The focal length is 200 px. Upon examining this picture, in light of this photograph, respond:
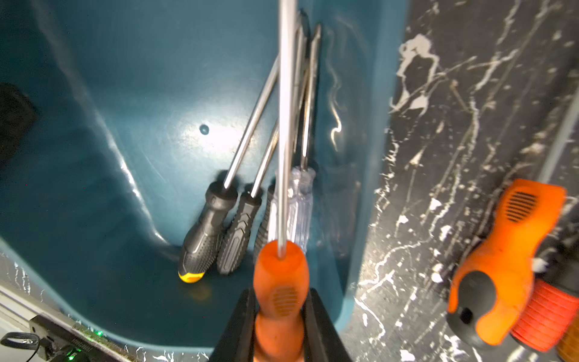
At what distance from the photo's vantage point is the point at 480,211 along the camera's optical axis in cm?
13.4

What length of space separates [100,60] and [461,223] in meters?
0.246

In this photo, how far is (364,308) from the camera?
0.172 metres

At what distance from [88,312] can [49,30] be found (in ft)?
0.495

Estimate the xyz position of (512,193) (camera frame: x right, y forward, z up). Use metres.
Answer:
(0.136, 0.119, -0.006)

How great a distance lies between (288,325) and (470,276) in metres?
0.131

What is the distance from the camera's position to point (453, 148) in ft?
0.427

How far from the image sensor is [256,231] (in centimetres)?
16.2

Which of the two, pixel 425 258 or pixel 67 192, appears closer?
pixel 67 192

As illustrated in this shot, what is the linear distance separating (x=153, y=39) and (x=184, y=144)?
0.056 m

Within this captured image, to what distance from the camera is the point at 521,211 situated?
0.376 feet

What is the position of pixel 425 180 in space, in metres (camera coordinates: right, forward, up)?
(0.098, 0.138, 0.002)

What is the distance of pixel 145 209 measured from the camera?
0.158 meters

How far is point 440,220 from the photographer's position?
141 mm

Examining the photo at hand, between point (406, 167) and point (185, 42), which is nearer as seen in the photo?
point (185, 42)

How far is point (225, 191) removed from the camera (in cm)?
13.8

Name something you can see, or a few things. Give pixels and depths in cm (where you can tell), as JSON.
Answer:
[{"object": "orange screwdriver", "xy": [281, 270]}, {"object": "storage box", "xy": [125, 125], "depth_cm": 13.2}]
